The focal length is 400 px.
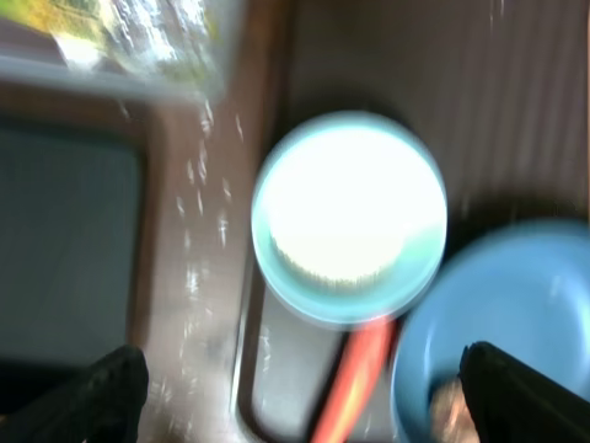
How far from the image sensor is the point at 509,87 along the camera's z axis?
0.285m

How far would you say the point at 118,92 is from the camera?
0.269m

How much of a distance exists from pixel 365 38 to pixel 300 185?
0.112m

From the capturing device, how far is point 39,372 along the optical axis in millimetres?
283

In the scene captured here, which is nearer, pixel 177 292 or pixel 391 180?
pixel 391 180

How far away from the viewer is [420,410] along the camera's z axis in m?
0.292

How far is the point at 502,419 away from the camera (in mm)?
78

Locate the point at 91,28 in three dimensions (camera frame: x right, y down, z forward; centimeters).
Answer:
(-12.9, -12.2, 25.5)

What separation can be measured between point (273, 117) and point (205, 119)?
0.152 ft

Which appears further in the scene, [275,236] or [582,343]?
[582,343]

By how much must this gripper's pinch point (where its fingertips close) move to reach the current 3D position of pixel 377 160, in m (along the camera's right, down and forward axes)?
(0.052, -0.073, 0.163)

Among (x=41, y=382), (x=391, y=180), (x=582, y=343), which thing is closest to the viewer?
(x=391, y=180)

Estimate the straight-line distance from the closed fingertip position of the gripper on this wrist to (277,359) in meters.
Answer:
0.213

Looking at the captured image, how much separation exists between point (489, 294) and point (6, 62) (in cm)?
37.3

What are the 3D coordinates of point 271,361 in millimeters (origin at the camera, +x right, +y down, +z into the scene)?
(-18, 104, 296)

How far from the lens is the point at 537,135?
11.43 inches

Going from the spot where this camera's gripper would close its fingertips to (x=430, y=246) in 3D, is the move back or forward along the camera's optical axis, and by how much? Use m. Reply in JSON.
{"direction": "forward", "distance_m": 0.155}

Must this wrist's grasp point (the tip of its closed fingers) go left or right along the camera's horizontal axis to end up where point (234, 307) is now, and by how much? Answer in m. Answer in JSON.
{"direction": "left", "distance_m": 0.045}

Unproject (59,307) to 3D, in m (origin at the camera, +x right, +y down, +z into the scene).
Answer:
(-0.163, 0.059, 0.279)

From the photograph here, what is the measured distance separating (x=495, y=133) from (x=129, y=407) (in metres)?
0.292

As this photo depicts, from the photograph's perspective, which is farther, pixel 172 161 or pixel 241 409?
pixel 241 409

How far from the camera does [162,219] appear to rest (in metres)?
0.281

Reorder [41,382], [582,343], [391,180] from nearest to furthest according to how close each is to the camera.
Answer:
[391,180] < [41,382] < [582,343]

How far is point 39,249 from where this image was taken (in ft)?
0.899

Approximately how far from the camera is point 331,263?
0.917ft

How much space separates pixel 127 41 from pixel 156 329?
7.78 inches

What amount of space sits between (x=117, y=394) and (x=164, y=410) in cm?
24.6
